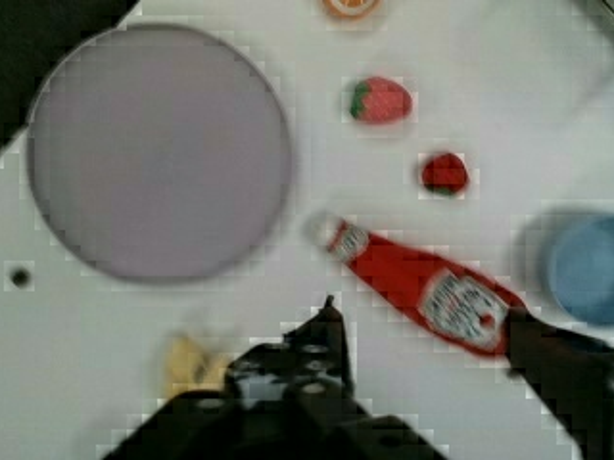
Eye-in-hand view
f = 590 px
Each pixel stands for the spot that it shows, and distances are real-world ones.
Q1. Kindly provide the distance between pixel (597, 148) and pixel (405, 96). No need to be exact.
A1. approx 0.20 m

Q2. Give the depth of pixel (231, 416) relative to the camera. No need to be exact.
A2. Its depth is about 0.10 m.

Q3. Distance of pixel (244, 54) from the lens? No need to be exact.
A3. I'd say 0.57 m.

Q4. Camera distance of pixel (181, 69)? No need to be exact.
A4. Looks like 0.55 m.

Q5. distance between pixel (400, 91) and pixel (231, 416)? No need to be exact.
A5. Estimated: 0.52 m.

